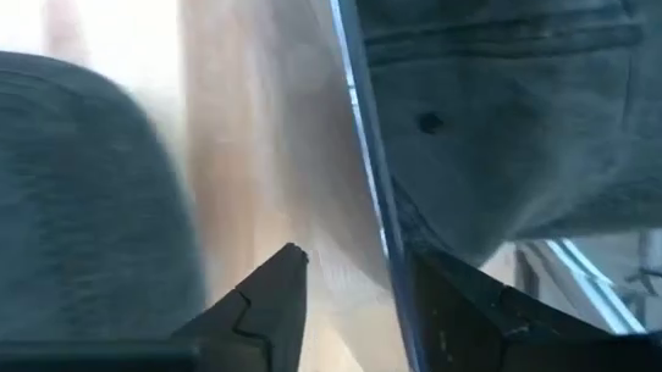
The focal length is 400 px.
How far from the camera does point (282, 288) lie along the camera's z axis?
7.5 centimetres

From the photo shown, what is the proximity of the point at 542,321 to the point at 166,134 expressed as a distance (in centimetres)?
14.9

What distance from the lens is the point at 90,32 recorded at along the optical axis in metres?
0.15

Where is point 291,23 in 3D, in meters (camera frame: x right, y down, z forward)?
(-0.019, -0.075, 0.181)

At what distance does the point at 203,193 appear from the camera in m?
0.17

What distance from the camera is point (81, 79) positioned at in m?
0.13

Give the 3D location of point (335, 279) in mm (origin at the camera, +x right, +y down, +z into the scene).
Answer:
(2, 48, 202)

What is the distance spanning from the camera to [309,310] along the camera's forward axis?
197 mm

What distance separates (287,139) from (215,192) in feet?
0.14

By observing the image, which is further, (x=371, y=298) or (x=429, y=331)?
(x=371, y=298)

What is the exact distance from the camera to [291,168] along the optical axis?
0.615 feet

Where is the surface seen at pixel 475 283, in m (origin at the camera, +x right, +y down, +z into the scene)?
(0.028, 0.019, 0.078)

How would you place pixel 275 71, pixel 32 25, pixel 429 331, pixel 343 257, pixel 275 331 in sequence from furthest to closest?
pixel 343 257
pixel 275 71
pixel 32 25
pixel 429 331
pixel 275 331

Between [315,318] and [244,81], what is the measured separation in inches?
4.74

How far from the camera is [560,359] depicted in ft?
0.17

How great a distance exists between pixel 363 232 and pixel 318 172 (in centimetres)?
4.1

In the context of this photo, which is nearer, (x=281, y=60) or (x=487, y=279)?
(x=487, y=279)

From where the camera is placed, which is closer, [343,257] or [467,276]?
[467,276]

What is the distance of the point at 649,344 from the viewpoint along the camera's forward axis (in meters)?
0.04

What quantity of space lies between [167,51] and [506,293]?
0.15 meters

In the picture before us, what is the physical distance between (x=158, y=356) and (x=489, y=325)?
0.05 metres

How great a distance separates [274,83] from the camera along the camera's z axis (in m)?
0.18

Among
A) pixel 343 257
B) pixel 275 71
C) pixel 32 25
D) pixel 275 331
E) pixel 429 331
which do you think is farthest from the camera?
pixel 343 257
